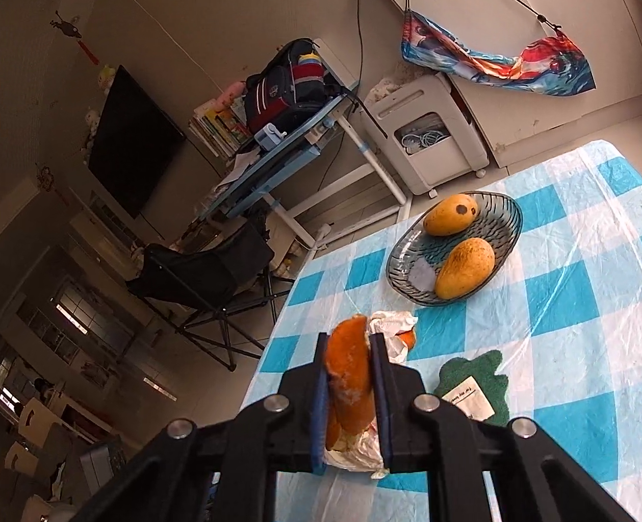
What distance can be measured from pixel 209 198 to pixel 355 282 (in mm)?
1076

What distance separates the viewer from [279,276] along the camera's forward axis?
5.241 feet

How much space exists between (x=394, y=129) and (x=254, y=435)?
1174mm

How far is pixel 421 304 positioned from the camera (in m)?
0.262

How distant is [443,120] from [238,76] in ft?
3.327

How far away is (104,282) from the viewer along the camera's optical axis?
12.670 ft

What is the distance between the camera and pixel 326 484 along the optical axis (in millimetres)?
209

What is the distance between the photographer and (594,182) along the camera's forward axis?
207 millimetres

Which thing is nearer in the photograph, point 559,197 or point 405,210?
point 559,197

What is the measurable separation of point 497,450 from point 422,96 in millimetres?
1132

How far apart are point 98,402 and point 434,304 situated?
499.6 cm

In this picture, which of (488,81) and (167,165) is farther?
(167,165)

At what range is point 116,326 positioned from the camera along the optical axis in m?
4.143

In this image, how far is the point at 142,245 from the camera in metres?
2.842

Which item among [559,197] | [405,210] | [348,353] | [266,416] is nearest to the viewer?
[266,416]

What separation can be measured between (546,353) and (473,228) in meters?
0.168

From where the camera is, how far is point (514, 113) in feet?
2.810

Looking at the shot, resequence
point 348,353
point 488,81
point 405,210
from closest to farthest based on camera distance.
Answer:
1. point 348,353
2. point 488,81
3. point 405,210

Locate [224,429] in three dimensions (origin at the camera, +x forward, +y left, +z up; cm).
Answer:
(7.2, 2.7, -4.4)

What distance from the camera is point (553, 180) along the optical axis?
9.97 inches

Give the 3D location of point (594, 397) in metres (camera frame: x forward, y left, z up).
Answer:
(0.117, -0.157, -0.080)

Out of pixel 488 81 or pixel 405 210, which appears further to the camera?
pixel 405 210

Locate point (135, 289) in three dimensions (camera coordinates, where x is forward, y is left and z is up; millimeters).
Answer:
(1179, 804, -117)
